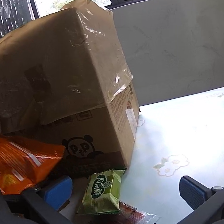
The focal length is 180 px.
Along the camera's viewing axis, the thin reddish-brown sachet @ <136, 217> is 15.5 cm out.
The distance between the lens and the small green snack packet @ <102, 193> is 18.7 cm.
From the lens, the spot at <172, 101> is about 43.1 cm away.
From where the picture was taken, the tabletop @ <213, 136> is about 24.2 cm away.
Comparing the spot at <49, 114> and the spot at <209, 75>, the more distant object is the spot at <209, 75>.
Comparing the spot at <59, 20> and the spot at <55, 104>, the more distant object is the spot at <55, 104>.
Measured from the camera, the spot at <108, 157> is 23.2 cm away.
